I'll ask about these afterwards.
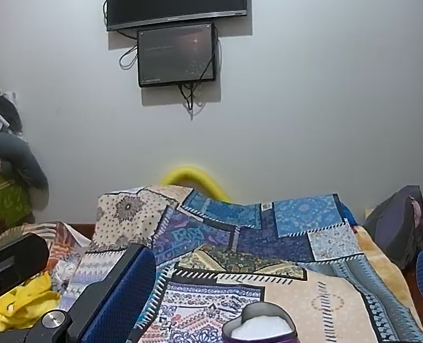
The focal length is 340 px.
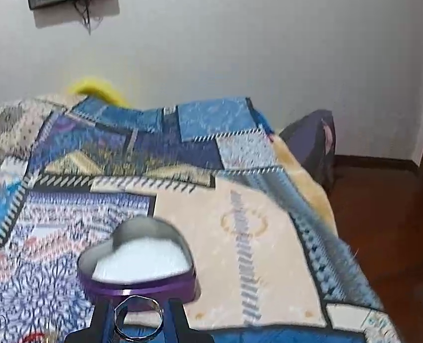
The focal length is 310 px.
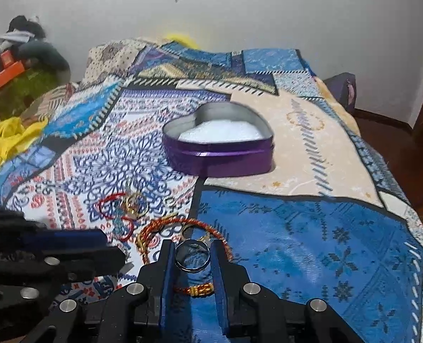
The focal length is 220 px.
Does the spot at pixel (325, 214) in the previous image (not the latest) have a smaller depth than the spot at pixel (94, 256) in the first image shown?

yes

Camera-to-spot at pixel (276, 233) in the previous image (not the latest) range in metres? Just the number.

0.33

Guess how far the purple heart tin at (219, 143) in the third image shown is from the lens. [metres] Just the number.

0.17

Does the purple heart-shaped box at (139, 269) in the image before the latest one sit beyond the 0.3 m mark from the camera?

no

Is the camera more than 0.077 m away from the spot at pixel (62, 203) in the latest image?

yes

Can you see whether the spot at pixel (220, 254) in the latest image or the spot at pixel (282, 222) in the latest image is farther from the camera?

spot at pixel (282, 222) in the latest image

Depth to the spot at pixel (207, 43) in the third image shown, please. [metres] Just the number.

1.27

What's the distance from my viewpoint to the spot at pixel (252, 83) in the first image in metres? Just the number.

1.62

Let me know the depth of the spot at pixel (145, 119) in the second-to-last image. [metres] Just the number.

0.87

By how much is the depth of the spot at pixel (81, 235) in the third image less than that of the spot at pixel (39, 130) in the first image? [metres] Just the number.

1.71

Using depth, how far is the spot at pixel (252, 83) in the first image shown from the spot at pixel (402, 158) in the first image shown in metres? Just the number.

0.91

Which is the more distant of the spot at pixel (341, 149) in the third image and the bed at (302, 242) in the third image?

spot at pixel (341, 149) in the third image

